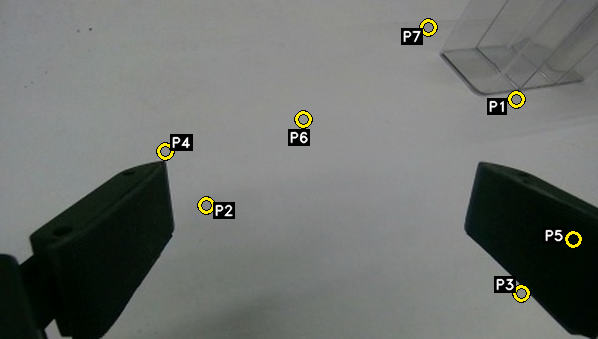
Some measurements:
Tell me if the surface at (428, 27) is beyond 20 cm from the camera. yes
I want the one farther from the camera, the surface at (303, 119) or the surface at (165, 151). the surface at (303, 119)
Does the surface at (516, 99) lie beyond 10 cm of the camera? yes
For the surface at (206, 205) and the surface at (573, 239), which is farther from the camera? the surface at (206, 205)
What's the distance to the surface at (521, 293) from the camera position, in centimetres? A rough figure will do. around 16 cm
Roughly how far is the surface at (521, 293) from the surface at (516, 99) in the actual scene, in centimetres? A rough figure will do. around 17 cm
